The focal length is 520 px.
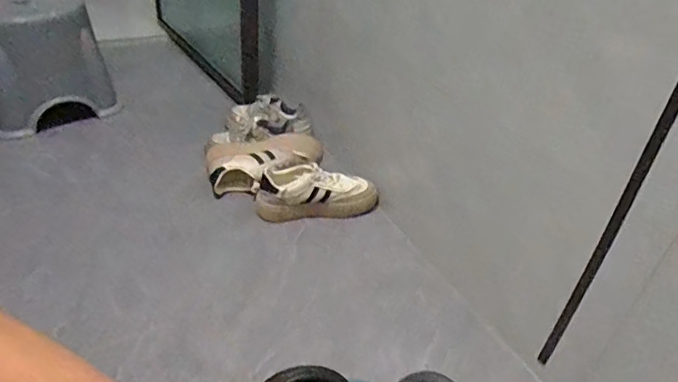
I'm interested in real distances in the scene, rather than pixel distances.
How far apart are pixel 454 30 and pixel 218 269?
584 millimetres

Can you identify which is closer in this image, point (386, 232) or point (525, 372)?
point (525, 372)

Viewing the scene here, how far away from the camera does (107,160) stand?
1.39 m

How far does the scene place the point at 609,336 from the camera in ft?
2.23

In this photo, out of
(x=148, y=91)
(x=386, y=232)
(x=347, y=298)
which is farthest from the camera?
(x=148, y=91)

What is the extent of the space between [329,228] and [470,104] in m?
0.36

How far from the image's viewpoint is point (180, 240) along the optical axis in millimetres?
982

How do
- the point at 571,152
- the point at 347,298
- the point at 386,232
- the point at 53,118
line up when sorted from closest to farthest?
the point at 571,152
the point at 347,298
the point at 386,232
the point at 53,118

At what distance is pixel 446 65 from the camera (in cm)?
92.1

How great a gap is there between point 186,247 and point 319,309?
28.7 cm

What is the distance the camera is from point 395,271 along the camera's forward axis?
0.95 metres

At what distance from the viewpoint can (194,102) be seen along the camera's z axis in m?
1.50

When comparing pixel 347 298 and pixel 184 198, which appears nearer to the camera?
pixel 347 298

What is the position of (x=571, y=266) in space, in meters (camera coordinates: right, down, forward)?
(0.331, 0.108, 0.739)

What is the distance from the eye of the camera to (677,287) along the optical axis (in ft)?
1.90

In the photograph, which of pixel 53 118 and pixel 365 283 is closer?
pixel 365 283

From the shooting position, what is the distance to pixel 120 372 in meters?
0.77

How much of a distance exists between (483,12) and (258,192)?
0.53m

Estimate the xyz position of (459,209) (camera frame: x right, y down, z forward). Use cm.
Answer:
(21.3, 3.3, 91.9)

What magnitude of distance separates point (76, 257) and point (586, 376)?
0.83 meters

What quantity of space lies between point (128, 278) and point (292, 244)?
0.961 feet

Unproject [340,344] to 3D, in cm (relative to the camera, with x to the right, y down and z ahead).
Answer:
(0.2, 24.4, 82.4)

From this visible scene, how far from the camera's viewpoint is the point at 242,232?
101.1cm
